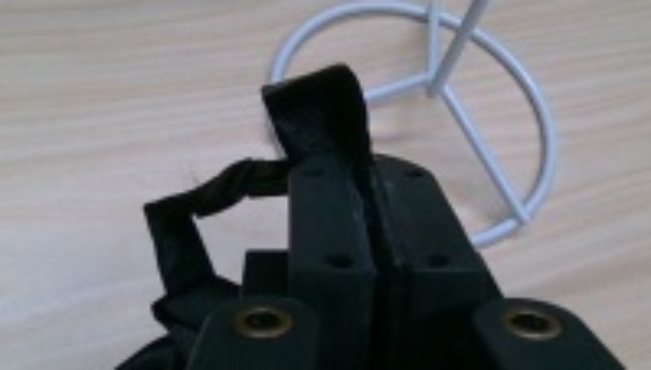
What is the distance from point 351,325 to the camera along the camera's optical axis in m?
0.085

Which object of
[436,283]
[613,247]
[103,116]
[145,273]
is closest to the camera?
[436,283]

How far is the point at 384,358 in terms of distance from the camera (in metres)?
0.090

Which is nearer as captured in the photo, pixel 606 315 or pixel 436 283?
pixel 436 283

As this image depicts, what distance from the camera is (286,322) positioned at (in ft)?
0.254

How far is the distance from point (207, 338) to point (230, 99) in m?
0.251

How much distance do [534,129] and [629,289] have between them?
87 millimetres

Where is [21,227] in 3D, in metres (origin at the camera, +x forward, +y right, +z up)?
(0.267, -0.116, -0.016)

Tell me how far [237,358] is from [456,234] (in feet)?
0.121

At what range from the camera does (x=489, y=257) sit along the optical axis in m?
0.304

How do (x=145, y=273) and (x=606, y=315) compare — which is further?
(x=606, y=315)

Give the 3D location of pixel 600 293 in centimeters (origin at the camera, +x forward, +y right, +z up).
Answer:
(30.8, 11.9, -4.7)

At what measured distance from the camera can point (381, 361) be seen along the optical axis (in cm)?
9.1

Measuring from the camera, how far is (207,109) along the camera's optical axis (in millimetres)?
312

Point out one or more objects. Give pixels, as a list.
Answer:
- black strap [181, 243]

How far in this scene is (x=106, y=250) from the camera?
0.884 feet

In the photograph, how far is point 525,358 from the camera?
71mm

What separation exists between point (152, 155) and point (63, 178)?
36mm
